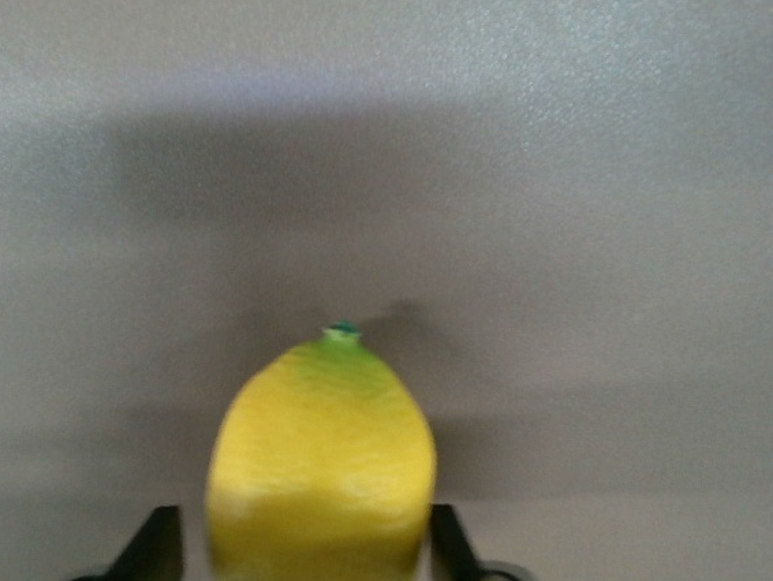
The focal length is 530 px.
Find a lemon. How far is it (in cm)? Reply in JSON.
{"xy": [322, 470], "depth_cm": 11.8}
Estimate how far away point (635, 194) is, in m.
0.137
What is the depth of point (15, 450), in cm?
19.1
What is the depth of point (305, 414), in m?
0.123
